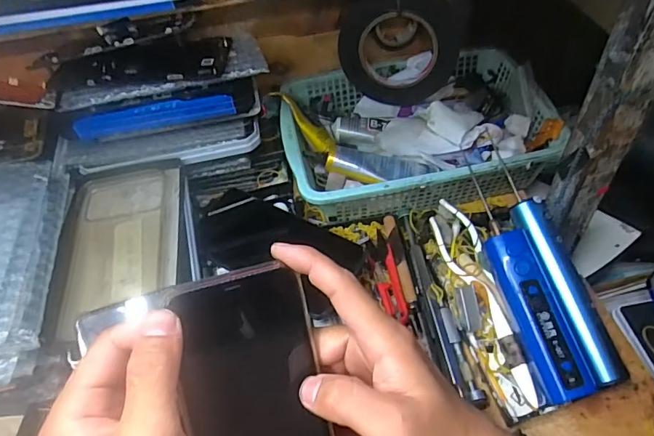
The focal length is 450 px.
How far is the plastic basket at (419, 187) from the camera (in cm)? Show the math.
Edge pixels: (286, 158), (559, 114)
Physical span ≈ 30.0 cm
Span in the image = √((559 - 286)² + (158 - 114)²) = 277 px
Depth = focal length · physical span / span in the image = 450 · 30.0 / 277 = 48.7 cm
